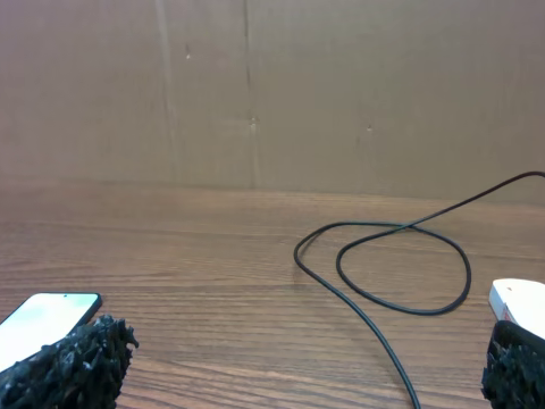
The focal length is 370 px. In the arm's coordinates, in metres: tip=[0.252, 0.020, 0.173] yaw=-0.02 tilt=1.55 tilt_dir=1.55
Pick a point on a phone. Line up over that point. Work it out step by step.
Phone: pixel (43, 319)
Going straight down, the gripper lands: below the picture
Error right in the picture ≈ -0.255 m
Error up in the picture ≈ 0.190 m
Picture right, in the arm's axes = (cos(yaw), sin(yaw)) = (cos(-0.02), sin(-0.02)) = (1.000, -0.020)
Picture up, in the arm's axes = (-sin(yaw), cos(yaw)) = (0.020, 1.000)
Move = error right × picture right + error up × picture up = -0.255 × (1.000, -0.020) + 0.190 × (0.020, 1.000) = (-0.251, 0.195) m
New position = tip + move = (0.252, 0.020) + (-0.251, 0.195) = (0.001, 0.215) m
Length of the move = √((-0.251)² + 0.195²) = 0.318 m
Lined up before the move (within 0.02 m)? 0.318 ≥ 0.02, so no
